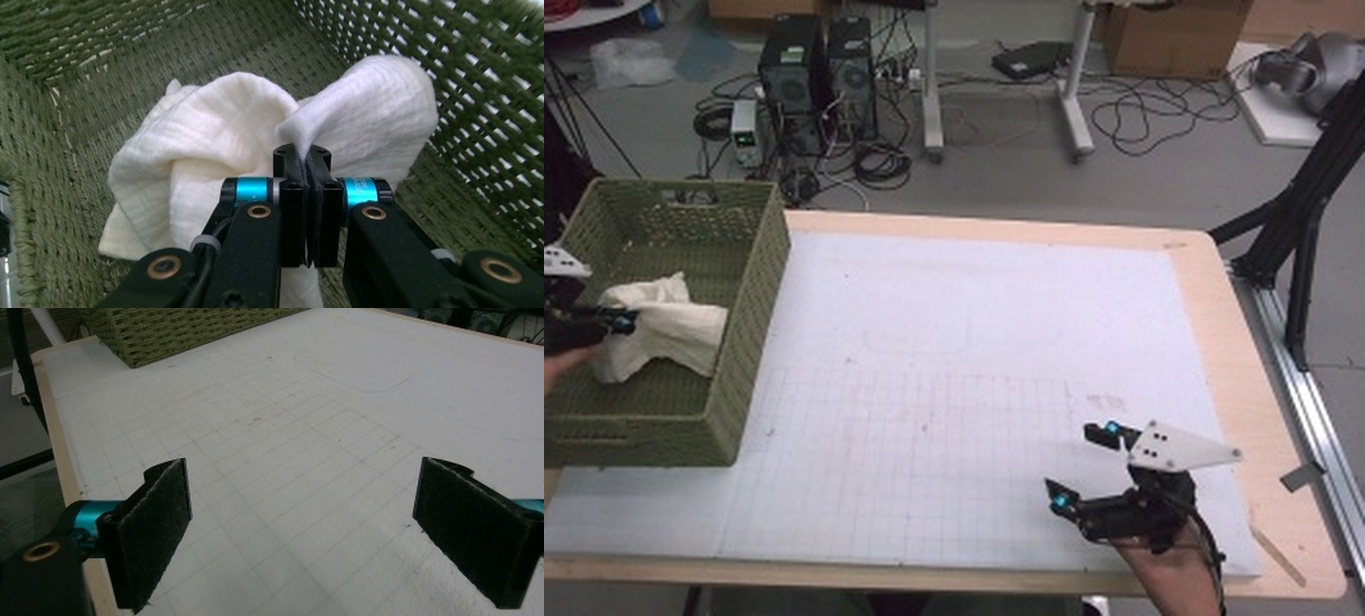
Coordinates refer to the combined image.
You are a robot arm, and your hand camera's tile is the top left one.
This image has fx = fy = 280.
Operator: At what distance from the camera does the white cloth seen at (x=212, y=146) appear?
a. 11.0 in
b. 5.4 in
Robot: b
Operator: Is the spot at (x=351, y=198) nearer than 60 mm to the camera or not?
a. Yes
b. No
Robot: b
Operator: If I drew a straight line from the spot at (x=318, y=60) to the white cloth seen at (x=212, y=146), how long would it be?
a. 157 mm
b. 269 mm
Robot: a
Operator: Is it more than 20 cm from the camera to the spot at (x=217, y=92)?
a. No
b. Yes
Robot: a
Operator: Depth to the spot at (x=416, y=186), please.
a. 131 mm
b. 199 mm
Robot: b
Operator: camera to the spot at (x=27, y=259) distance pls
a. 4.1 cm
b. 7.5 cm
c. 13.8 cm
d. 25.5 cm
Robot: c
